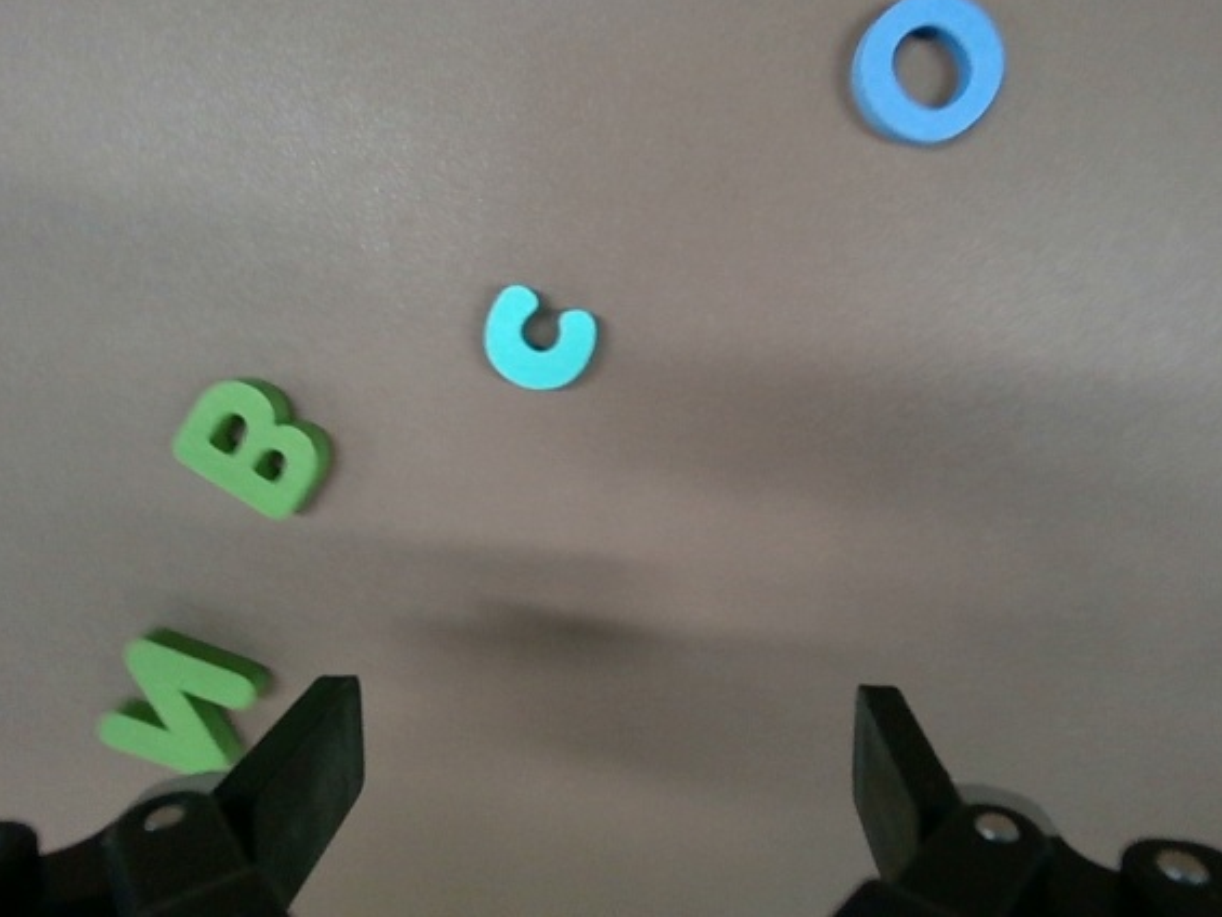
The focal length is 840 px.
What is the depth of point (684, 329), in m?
0.20
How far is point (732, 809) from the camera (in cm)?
22.1
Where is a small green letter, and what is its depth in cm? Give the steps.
Pixel: (238, 440)
Opposite edges: (195, 404), (319, 482)
Size in the image = √((319 − 195)² + (482 − 404)²) = 146 px
Actual size ≈ 3.3 cm
Depth = focal length × actual size / size in the image = 840 × 3.3 / 146 = 19.0 cm
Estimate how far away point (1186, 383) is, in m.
0.21
